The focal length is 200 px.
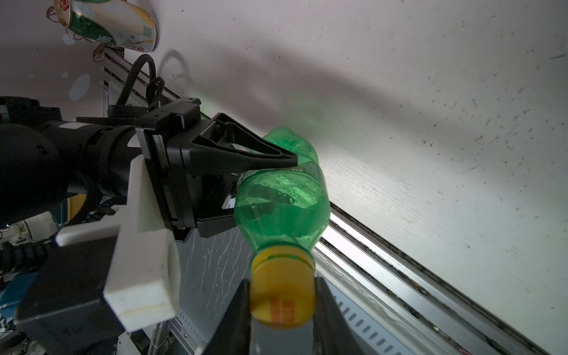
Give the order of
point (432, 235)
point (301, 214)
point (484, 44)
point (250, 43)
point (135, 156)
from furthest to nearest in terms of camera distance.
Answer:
point (250, 43) > point (432, 235) > point (484, 44) > point (135, 156) > point (301, 214)

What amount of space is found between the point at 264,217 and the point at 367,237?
0.192m

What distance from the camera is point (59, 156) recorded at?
137 millimetres

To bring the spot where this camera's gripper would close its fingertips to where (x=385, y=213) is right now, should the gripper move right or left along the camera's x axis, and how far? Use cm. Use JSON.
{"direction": "right", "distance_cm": 12.3}

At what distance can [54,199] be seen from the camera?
0.139m

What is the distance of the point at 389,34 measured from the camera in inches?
8.00

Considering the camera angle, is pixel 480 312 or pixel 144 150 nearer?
pixel 144 150

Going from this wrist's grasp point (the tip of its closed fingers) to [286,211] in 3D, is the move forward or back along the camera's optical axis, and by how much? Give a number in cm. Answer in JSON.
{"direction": "forward", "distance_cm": 2.1}

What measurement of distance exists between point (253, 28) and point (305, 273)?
296 mm

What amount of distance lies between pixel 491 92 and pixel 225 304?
20.03 inches

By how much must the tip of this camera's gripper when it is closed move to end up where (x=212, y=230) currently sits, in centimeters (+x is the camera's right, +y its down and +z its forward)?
(-5.7, -0.9, 6.5)

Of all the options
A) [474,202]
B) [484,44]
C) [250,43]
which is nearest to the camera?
[484,44]

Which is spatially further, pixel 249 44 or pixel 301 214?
pixel 249 44

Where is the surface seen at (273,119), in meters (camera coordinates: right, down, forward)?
(-0.013, -0.074, 0.285)

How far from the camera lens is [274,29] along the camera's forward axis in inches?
10.16

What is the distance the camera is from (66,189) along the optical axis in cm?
14.5

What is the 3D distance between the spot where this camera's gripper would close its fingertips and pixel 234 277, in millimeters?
338

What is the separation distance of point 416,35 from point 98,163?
29.5 cm

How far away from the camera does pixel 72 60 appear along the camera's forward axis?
1.364ft

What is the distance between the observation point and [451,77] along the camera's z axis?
0.187 m

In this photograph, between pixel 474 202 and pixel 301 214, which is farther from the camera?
pixel 474 202

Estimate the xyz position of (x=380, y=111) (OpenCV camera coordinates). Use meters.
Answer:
(0.108, -0.066, 0.221)

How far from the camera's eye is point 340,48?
8.94 inches

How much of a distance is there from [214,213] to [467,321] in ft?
0.978

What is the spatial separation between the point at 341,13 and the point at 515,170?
8.76 inches

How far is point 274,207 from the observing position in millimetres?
118

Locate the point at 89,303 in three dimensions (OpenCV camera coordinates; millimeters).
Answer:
(-70, 43, 72)
